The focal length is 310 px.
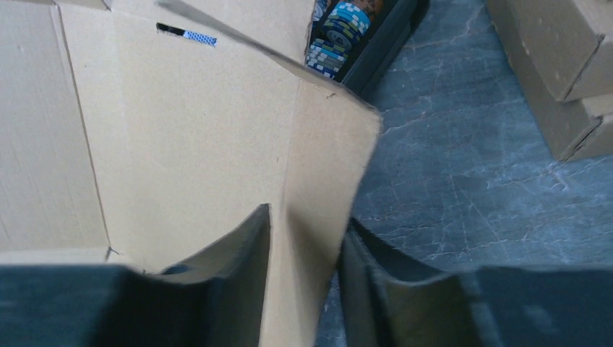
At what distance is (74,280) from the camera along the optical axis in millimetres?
33

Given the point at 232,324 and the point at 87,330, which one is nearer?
the point at 87,330

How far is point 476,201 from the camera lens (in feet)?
0.797

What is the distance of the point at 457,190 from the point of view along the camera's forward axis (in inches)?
9.88

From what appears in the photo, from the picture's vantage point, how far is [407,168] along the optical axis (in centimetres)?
27.3

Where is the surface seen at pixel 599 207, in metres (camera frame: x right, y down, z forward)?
(0.202, 0.022, 0.212)

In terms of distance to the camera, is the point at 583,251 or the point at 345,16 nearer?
the point at 583,251

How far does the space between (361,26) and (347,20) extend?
14 mm

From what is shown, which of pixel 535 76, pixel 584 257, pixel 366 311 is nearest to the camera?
pixel 366 311

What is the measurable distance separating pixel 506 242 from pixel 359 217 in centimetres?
11.1

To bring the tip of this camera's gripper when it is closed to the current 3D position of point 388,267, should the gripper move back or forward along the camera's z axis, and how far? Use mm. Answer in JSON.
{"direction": "back", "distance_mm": 74}

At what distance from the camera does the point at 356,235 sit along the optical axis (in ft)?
0.338

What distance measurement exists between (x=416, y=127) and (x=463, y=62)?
0.253ft

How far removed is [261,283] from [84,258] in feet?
0.972

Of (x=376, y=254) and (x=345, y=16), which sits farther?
(x=345, y=16)

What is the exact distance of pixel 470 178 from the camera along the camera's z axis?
0.250m

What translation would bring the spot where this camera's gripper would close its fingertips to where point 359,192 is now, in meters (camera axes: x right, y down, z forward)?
(0.051, 0.000, 0.133)

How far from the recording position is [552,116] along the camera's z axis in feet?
0.714

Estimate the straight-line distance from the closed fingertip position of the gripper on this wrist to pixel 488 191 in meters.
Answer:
0.172

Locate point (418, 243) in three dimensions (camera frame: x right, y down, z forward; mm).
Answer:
(91, 55, 248)

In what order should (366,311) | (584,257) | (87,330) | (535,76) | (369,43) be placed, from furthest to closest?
(369,43) → (535,76) → (584,257) → (366,311) → (87,330)

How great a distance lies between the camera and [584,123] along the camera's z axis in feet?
0.614

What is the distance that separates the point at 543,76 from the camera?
0.196 metres

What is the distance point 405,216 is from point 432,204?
24 mm

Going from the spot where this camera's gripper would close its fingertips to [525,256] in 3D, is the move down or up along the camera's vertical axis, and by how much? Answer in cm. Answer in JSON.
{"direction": "down", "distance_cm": 4.1}

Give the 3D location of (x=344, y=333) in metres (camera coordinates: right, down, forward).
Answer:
(0.031, 0.125, 0.245)

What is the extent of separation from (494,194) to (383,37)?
0.163m
